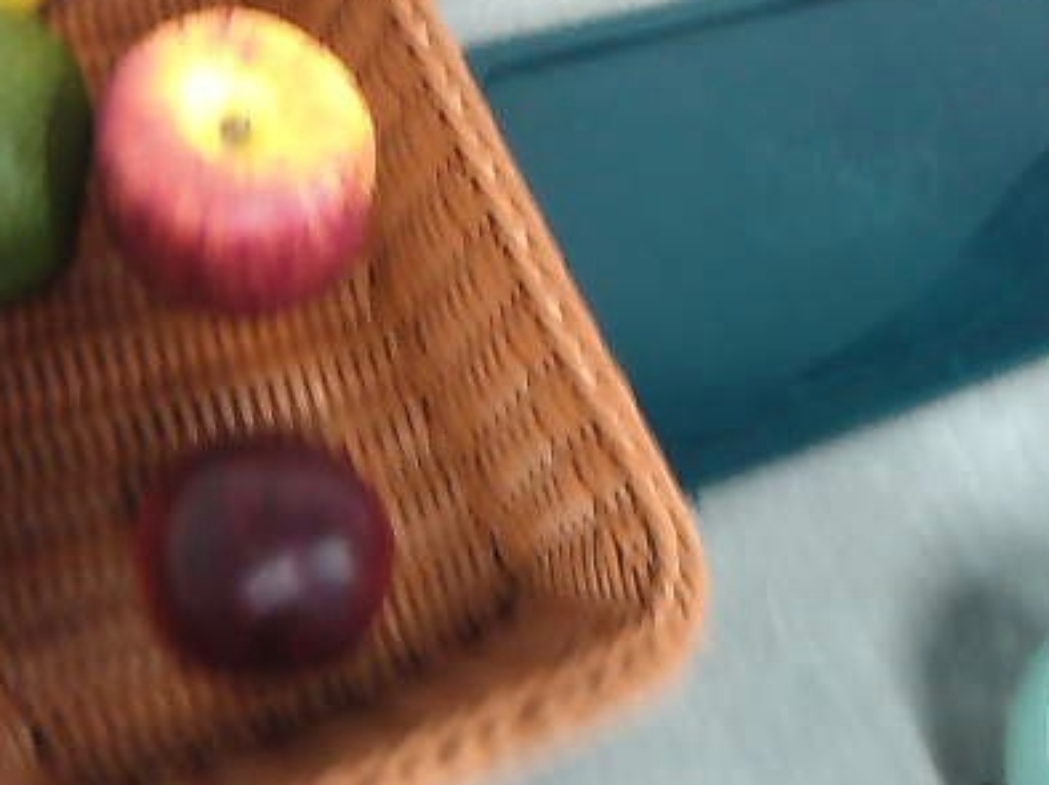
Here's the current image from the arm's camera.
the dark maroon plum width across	55 mm
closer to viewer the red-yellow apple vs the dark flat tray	The red-yellow apple
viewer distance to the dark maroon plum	268 mm
